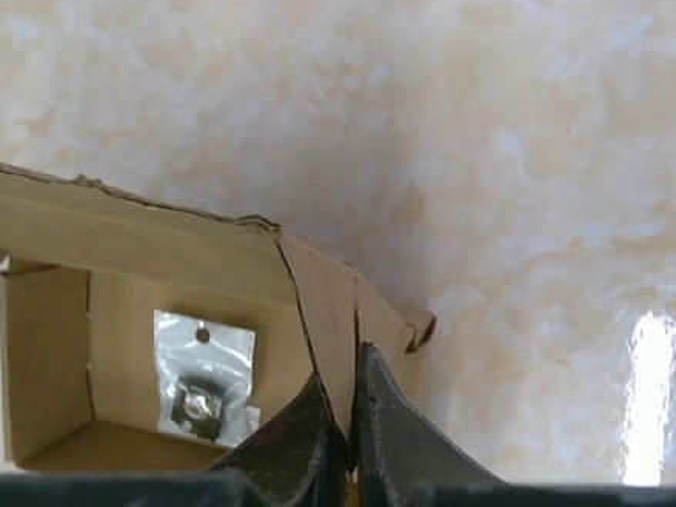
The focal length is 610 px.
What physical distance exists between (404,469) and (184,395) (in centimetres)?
23.4

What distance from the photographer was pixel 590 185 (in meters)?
0.267

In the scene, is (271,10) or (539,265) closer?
(539,265)

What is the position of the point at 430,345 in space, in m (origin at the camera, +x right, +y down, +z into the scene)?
(0.043, 0.043, 0.280)

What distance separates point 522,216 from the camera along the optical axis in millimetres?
274

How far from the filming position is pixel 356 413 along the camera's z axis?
0.104m

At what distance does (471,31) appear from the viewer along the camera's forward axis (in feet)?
0.939

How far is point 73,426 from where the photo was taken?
29.9cm

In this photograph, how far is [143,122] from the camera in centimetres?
32.9

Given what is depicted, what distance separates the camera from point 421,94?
29.0 cm

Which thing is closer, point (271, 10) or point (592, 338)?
point (592, 338)

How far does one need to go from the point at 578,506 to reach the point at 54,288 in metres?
0.282

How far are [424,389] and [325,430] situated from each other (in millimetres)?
195

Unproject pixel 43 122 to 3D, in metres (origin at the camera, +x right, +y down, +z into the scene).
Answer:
(-0.163, -0.073, 0.345)

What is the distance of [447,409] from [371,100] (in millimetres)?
152

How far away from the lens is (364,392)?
0.362ft

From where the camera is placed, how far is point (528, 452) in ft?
0.870

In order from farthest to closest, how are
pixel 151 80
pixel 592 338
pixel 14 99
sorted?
pixel 14 99
pixel 151 80
pixel 592 338

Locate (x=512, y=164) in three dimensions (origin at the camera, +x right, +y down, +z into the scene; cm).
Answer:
(8.0, -4.1, 27.7)

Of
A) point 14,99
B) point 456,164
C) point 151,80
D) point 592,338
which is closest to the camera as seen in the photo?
point 592,338

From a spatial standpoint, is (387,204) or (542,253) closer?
(542,253)

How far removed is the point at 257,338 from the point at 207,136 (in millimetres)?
111
